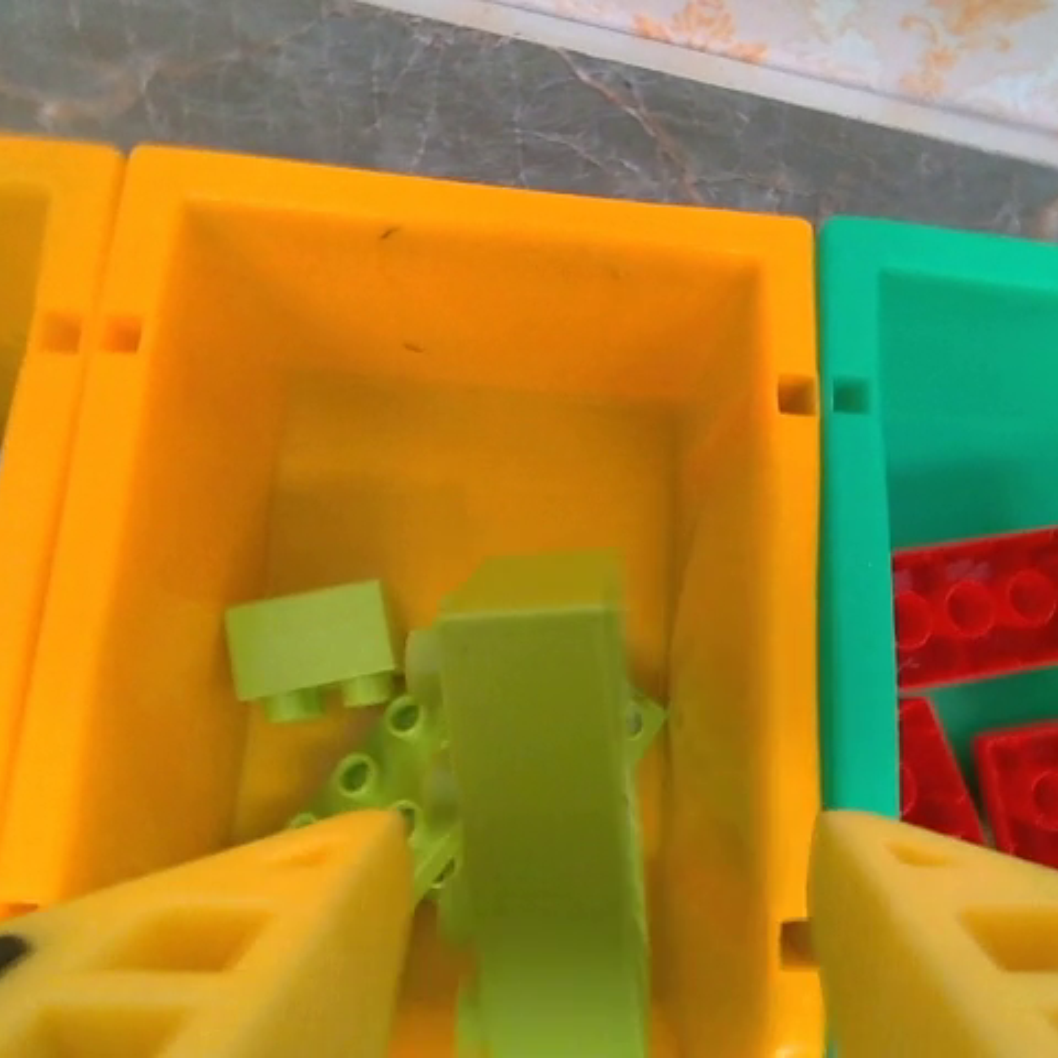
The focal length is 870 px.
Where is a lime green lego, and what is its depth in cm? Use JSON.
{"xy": [322, 640], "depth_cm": 17.4}
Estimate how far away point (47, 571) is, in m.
0.13
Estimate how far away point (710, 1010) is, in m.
0.15
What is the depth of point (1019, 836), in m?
0.19
